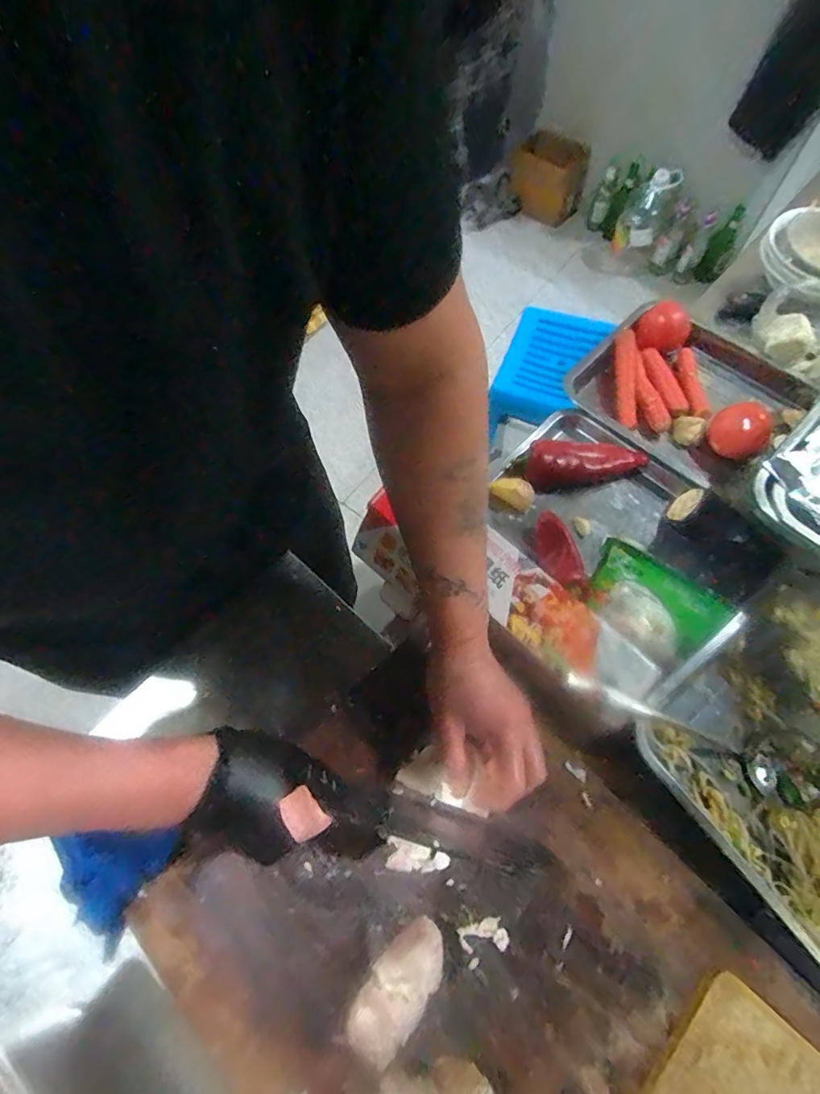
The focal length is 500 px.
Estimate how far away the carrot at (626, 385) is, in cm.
72.7
